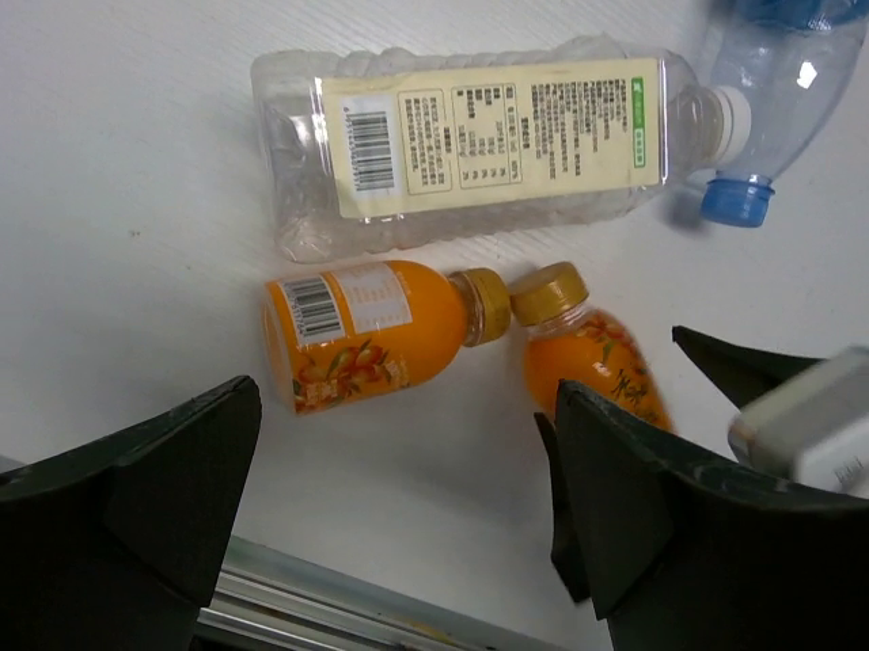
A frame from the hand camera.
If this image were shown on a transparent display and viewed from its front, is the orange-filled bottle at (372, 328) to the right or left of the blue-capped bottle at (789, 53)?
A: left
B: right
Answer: A
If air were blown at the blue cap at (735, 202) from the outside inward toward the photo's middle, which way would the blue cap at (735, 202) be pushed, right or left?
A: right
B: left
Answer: B
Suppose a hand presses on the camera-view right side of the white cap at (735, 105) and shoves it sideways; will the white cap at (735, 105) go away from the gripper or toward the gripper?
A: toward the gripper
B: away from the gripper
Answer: A
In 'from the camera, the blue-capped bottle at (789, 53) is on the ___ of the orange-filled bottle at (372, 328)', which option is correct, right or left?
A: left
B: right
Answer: B
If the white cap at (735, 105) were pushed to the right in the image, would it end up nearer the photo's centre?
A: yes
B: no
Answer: B
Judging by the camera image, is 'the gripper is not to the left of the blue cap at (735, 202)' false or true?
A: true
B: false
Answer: B
